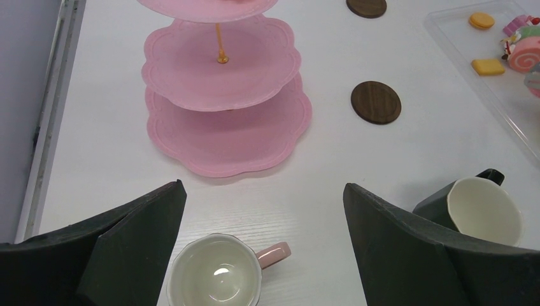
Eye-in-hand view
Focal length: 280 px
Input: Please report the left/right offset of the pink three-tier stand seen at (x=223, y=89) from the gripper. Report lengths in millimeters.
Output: 59 mm left
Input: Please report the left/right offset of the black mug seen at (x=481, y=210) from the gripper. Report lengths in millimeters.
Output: 249 mm right
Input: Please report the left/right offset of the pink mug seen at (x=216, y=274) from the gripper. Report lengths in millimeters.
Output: 63 mm left
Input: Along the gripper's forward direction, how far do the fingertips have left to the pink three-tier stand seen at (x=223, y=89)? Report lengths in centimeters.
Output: 19.4 cm
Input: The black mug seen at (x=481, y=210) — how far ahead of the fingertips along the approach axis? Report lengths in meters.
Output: 0.075 m
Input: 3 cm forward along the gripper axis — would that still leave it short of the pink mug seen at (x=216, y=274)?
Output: No
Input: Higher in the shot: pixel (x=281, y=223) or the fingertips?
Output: The fingertips
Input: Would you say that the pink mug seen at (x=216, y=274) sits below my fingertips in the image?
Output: Yes
